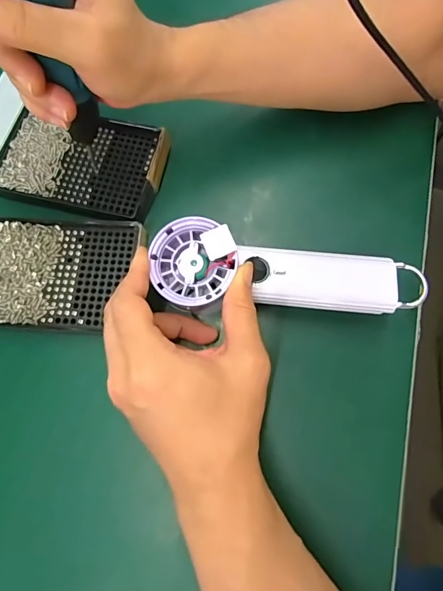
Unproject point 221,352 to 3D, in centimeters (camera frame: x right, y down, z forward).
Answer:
(0.0, 3.0, 24.9)

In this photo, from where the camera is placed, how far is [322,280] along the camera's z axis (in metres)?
0.284

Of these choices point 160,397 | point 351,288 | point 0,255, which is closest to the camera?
point 160,397

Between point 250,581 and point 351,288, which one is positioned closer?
point 250,581

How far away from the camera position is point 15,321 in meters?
0.311

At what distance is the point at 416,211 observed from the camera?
0.331m

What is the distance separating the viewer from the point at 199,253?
11.17 inches

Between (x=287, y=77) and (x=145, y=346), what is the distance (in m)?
0.212

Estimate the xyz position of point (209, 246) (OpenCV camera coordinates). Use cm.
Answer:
(-0.9, -3.7, 27.0)

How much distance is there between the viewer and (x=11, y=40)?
0.548 feet

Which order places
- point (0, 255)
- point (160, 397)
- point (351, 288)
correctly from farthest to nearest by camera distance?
point (0, 255) → point (351, 288) → point (160, 397)

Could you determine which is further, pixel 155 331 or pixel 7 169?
pixel 7 169

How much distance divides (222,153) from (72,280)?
17.4 cm

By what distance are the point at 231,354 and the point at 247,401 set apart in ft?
0.086

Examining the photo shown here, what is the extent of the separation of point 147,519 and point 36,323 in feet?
0.735

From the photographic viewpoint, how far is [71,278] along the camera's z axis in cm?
31.9

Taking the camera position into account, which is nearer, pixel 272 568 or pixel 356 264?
pixel 272 568

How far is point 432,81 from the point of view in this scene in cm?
28.6

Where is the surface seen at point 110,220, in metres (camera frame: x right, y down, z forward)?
(-0.094, -0.066, 0.323)

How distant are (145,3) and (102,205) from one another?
325mm

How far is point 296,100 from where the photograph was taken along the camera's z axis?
11.75 inches

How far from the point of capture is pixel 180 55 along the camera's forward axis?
22.2 cm

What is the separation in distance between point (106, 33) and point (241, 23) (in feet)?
0.324
